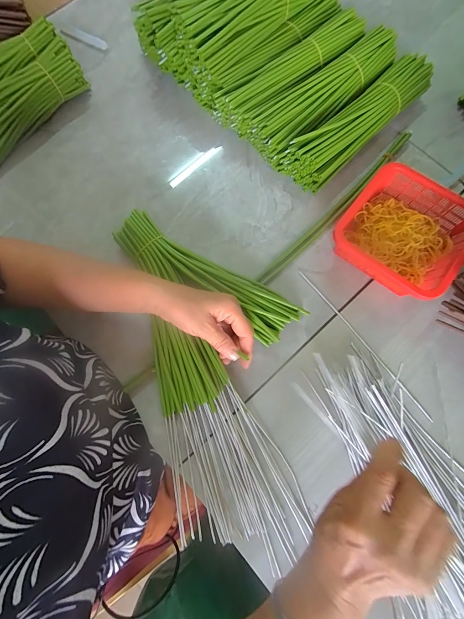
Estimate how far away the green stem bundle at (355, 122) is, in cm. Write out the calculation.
Edges: (291, 178), (424, 56)
Real size ≈ 28.0 cm
Size in the image = √((424 - 291)² + (178 - 56)²) = 180 px
Focal length ≈ 280 px
Distance from the camera = focal length · real size / size in the image = 280 · 28.0 / 180 = 43.6 cm
